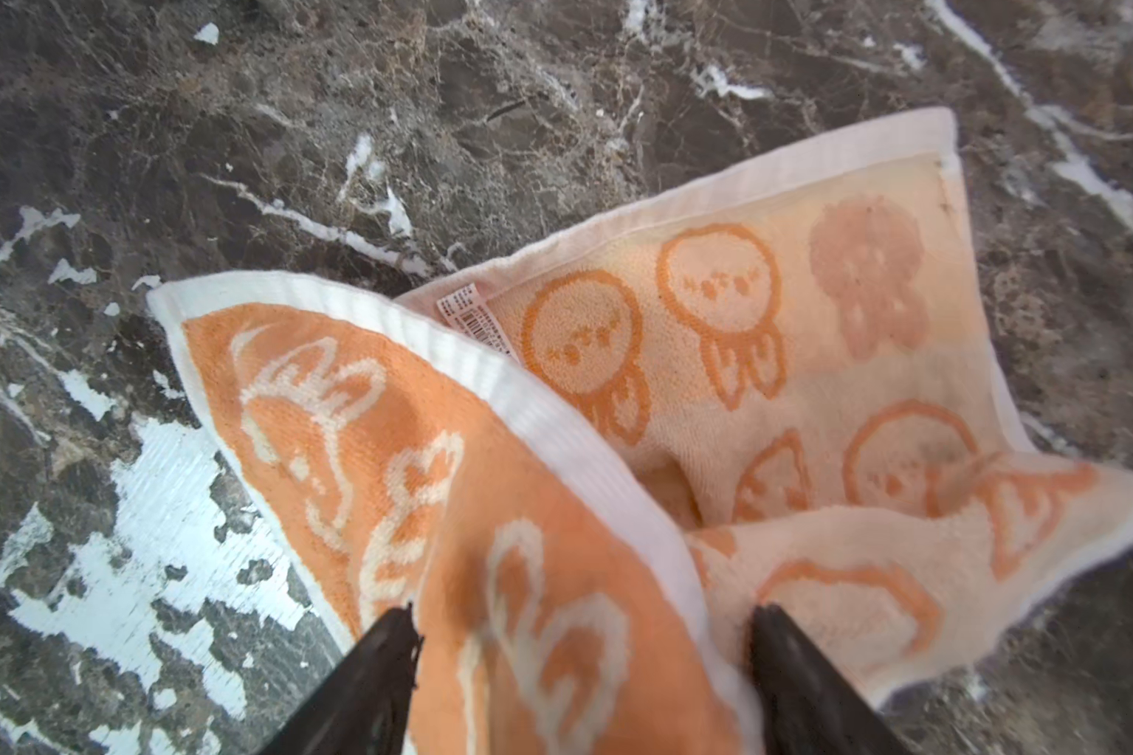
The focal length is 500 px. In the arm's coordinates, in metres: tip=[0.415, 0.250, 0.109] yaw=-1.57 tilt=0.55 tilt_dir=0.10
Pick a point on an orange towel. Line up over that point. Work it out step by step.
Orange towel: at (728, 426)
Going straight down, the gripper lands at: (589, 514)
Offset right in the image ≈ 0.052 m
Offset up in the image ≈ 0.031 m
Image right, in the arm's axes = (cos(yaw), sin(yaw)) = (cos(-1.57), sin(-1.57)) = (0.001, -1.000)
Image up, in the arm's axes = (-sin(yaw), cos(yaw)) = (1.000, 0.001)
Move = offset right × image right + offset up × image up = 0.052 × (0.001, -1.000) + 0.031 × (1.000, 0.001) = (0.031, -0.052) m
Target = tip + move = (0.415, 0.250) + (0.031, -0.052) = (0.446, 0.198) m
Length of the move = √(0.031² + (-0.052)²) = 0.061 m
Lined up to begin with (within 0.02 m)? 0.061 ≥ 0.02, so no
